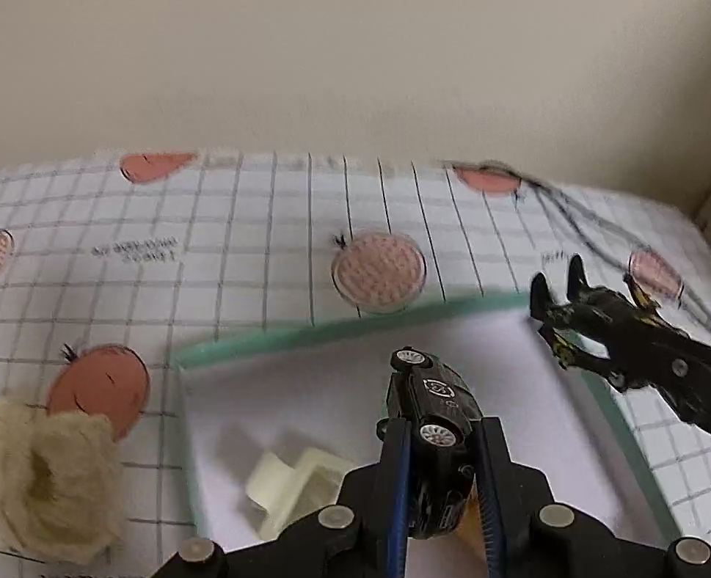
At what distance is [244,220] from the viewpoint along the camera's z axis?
31.7 cm

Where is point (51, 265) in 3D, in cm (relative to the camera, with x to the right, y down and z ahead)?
(-22.2, -2.0, 27.2)

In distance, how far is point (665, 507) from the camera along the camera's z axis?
183 mm

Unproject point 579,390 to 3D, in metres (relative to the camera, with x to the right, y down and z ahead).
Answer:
(0.137, 0.063, 0.248)

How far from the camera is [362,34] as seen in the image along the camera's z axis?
0.340 metres

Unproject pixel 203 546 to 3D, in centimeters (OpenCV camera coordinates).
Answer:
(-2.9, 4.4, 6.7)

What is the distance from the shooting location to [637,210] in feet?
1.312

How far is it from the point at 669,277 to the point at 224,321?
377mm

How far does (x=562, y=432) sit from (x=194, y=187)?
1.029ft

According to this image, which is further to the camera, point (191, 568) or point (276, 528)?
point (276, 528)

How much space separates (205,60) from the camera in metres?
0.343

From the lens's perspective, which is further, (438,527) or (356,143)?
(356,143)

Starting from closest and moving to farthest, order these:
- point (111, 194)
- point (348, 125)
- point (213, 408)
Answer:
point (213, 408), point (111, 194), point (348, 125)

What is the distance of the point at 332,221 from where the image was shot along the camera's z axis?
0.326 metres

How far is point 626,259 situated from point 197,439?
1.198 feet

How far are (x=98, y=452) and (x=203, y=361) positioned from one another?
0.073 m

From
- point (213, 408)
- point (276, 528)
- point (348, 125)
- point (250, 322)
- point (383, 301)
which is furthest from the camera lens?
point (348, 125)

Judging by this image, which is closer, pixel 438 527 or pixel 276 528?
pixel 438 527

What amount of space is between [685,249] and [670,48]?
0.713 feet

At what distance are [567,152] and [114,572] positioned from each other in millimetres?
528

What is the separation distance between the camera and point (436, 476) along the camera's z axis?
0.104m

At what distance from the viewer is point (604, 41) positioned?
0.332 metres

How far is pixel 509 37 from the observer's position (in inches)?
13.38
